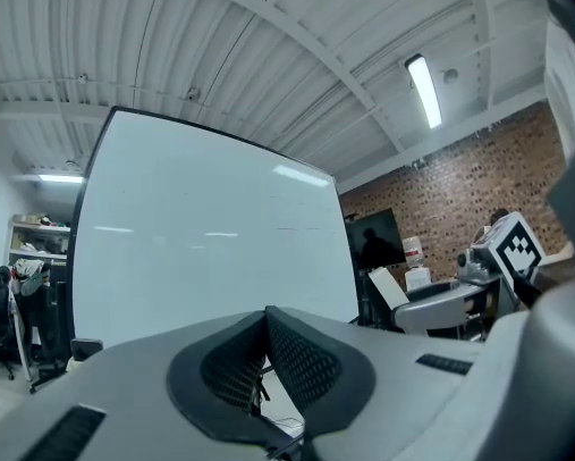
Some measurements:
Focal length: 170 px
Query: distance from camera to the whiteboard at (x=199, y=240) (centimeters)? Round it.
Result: 40 cm
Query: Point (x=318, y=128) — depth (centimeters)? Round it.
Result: 198 cm
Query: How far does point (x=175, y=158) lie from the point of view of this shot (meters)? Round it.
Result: 0.40 m
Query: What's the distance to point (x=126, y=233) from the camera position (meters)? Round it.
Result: 0.29 m
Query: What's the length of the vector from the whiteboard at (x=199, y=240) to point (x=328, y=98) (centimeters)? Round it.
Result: 196 cm
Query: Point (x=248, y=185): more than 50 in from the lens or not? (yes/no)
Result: no
